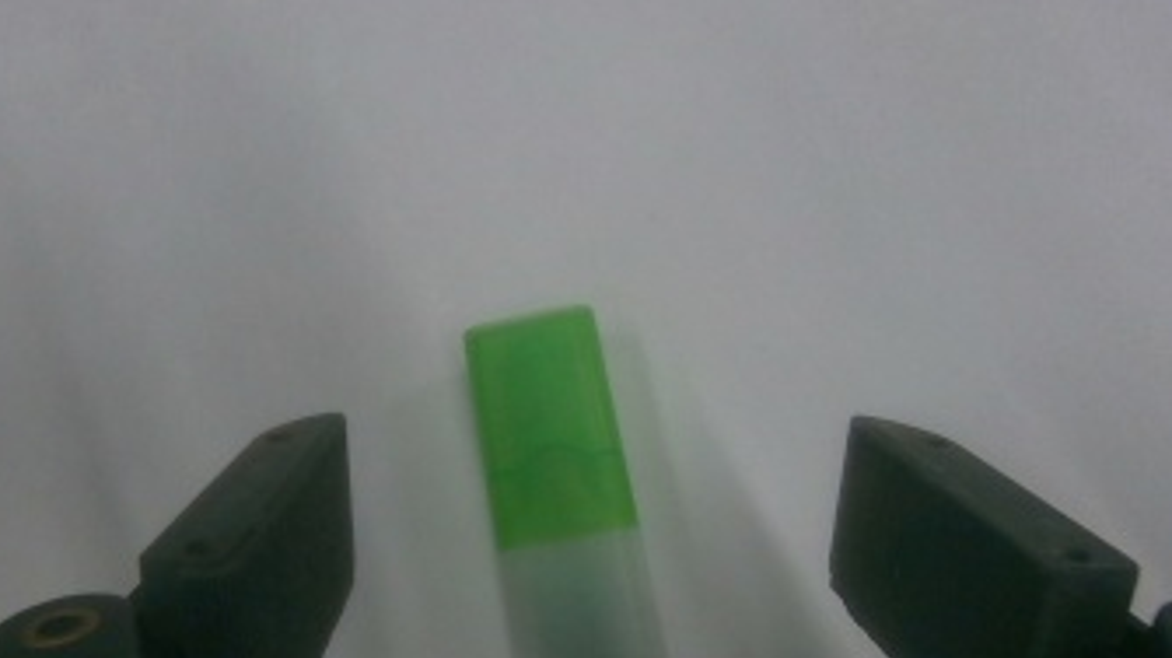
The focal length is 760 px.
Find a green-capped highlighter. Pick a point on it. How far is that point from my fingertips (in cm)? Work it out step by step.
Where the fingertips would meet: at (584, 454), depth ~ 11.2 cm
Green-capped highlighter: at (565, 516), depth ~ 12.6 cm
Ahead = object depth - fingertip depth = 12.6 - 11.2 = 1.4 cm
Right of the fingertips ~ -0.2 cm
Down from the fingertips ~ 1.1 cm
Total distance = sqrt(ahead**2 + right**2 + down**2) = sqrt(1.4**2 + (-0.2)**2 + 1.1**2) = 1.8 cm
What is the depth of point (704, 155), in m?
0.16
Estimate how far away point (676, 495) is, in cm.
14.1
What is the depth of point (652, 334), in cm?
15.0
